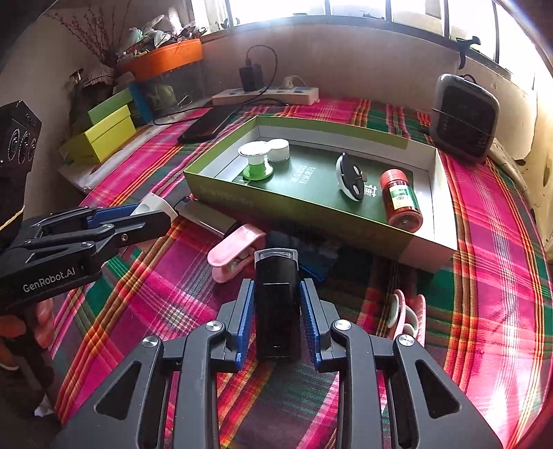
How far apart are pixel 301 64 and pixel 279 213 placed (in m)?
0.474

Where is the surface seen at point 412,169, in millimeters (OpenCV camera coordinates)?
(166, -75, 211)

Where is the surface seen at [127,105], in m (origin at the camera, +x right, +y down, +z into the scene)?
(-0.400, -0.340, 0.394)

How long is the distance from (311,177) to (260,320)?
0.159 m

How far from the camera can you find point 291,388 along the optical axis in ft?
0.335

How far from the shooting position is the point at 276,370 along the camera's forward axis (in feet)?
0.362

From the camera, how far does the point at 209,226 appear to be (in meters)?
0.178

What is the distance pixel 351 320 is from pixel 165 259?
0.160 m

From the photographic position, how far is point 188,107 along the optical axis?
514 mm

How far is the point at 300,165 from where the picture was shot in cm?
23.2

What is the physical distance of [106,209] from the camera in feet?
0.428

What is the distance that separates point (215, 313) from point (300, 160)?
18.9cm

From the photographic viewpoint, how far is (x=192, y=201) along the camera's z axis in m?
0.202

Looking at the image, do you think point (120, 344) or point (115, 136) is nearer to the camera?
point (120, 344)

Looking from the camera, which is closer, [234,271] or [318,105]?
[234,271]

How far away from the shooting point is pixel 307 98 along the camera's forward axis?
37.3 centimetres

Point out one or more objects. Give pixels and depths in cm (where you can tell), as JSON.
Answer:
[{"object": "red jar", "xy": [401, 200], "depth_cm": 14.4}, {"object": "pink clip", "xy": [235, 251], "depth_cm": 14.2}, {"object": "pink-white clip", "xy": [404, 312], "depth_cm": 10.5}, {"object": "white round gadget", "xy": [349, 177], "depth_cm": 17.5}, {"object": "flat grey-brown bar", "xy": [211, 215], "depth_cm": 18.7}, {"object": "clear cap", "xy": [276, 253]}]

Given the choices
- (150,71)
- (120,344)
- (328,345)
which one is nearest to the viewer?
(328,345)
